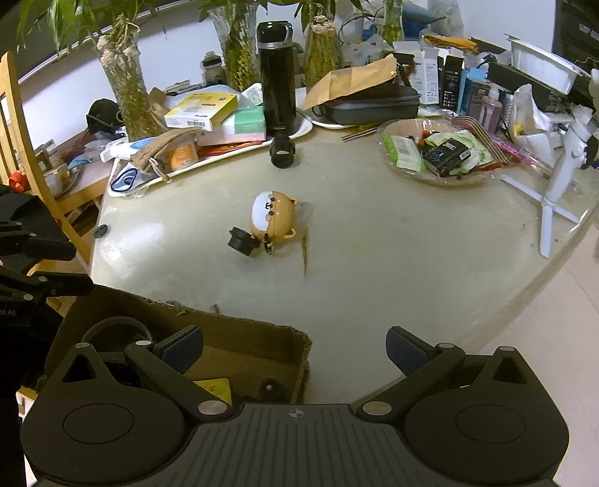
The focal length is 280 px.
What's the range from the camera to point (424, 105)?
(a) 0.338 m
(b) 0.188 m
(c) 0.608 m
c
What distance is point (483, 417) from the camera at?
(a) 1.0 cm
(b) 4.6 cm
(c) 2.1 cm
b
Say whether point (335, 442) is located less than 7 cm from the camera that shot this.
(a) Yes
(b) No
a
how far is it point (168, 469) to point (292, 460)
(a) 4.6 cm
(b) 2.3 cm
b
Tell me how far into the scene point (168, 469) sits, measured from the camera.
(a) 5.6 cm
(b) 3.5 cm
b
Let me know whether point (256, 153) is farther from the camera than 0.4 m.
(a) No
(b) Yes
b
